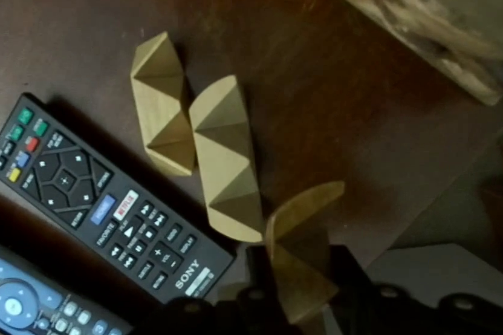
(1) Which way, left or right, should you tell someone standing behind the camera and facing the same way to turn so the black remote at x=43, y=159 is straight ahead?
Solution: left
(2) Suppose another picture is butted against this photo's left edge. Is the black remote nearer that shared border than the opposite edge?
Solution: yes
